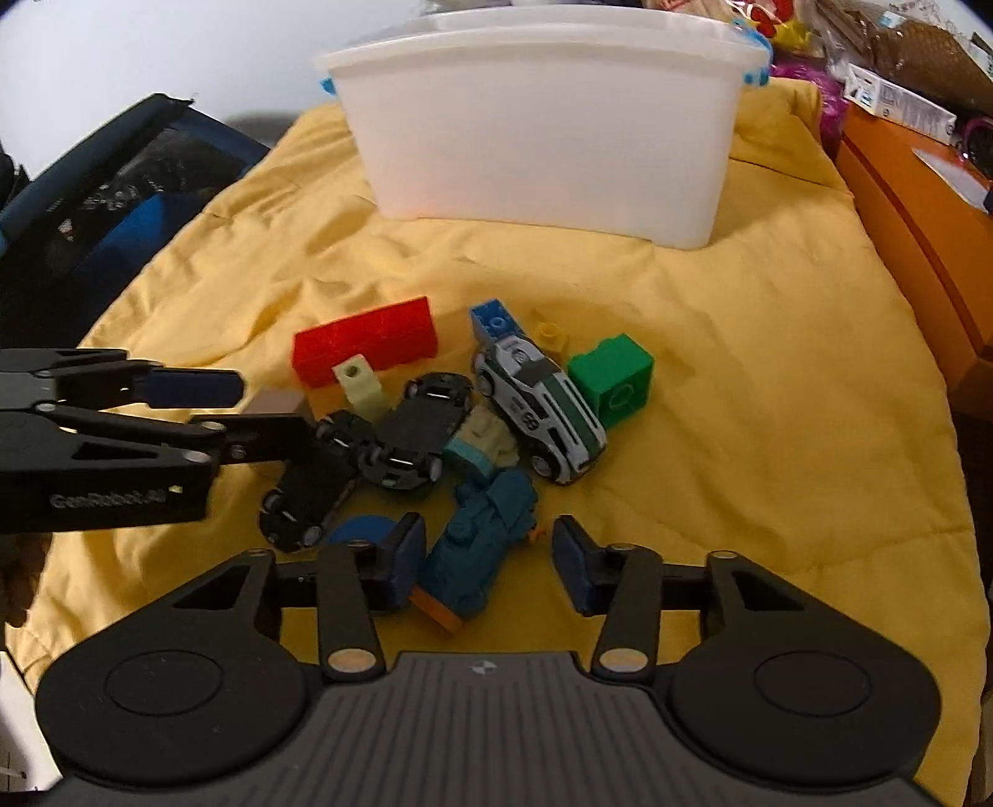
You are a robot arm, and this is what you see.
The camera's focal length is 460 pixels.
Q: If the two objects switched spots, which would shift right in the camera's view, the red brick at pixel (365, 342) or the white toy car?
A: the red brick
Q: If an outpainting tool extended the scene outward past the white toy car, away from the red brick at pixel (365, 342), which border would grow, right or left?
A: right
